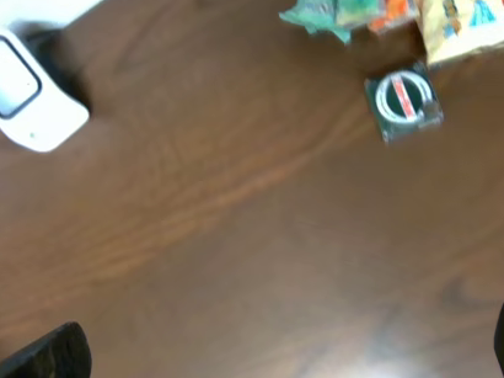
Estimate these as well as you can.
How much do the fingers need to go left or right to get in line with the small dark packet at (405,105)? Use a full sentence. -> Centering the tool tip on the small dark packet at (405,105) calls for a sideways translation of 12.7cm right.
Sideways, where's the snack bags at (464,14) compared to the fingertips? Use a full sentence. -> The side-to-side move that centers the gripper on the snack bags at (464,14) is 17.4cm right.
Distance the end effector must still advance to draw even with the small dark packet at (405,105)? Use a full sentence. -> The remaining forward travel before the fingers are even with the small dark packet at (405,105) is 35.2cm.
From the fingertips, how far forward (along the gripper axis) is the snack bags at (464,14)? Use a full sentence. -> In the pointing direction, the distance still to close between the jaws and the snack bags at (464,14) is 35.5cm.
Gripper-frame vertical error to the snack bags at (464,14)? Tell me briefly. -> Move 7.9cm up.
